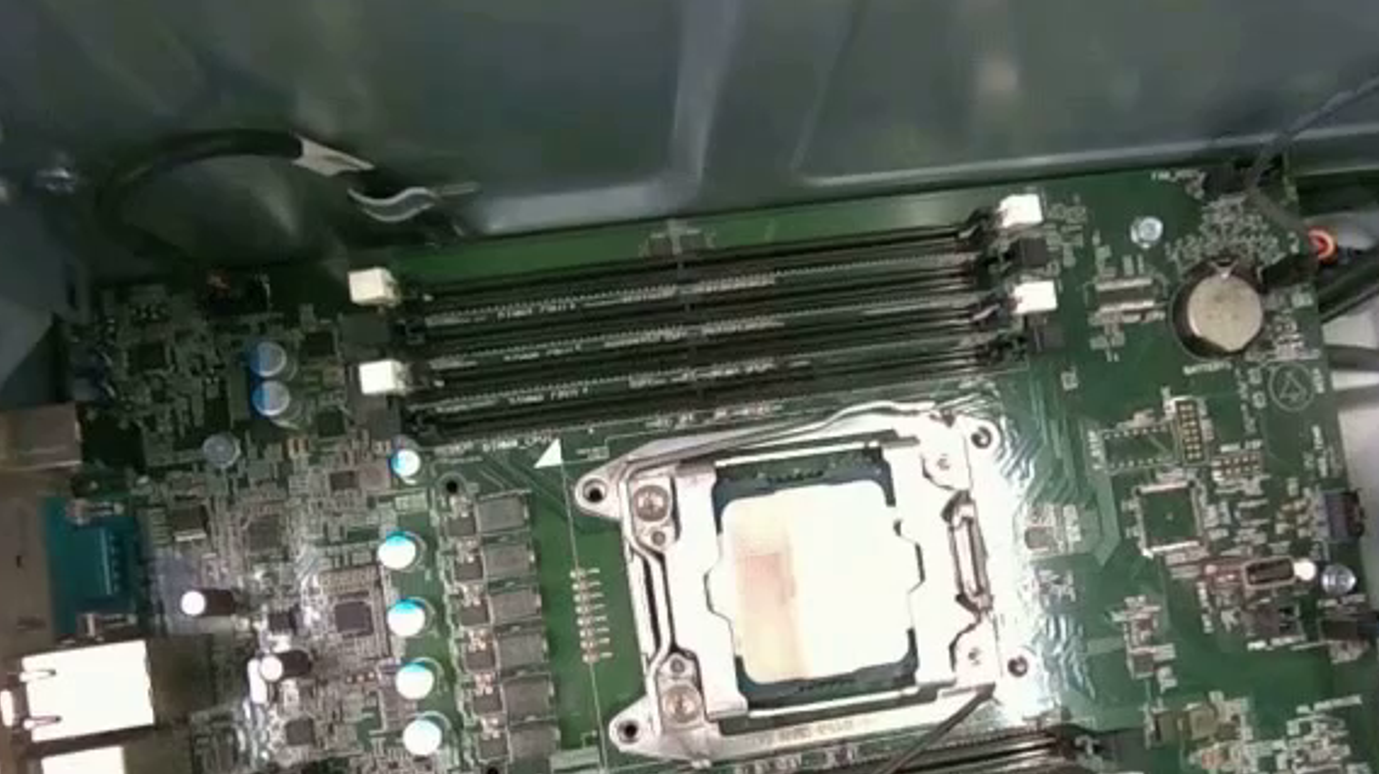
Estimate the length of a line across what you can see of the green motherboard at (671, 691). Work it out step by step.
Actual size ≈ 27.5 cm
Edges: (192, 738), (1367, 623)
Size in pixels = sqrt((1367 - 192)^2 + (738 - 623)^2) = 1181 px
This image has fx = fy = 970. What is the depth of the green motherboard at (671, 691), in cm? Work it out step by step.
Distance from the camera = focal length * actual size / size in pixels = 970 * 27.5 / 1181 = 22.6 cm
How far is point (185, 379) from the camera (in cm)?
21.7
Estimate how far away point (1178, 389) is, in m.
0.241
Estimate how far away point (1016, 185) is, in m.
0.238
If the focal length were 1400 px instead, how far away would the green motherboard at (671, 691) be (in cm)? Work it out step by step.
Distance from the camera = focal length * actual size / size in pixels = 1400 * 27.5 / 1181 = 32.6 cm
